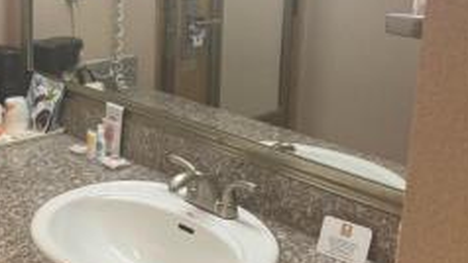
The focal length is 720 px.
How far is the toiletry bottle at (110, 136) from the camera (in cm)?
190.0
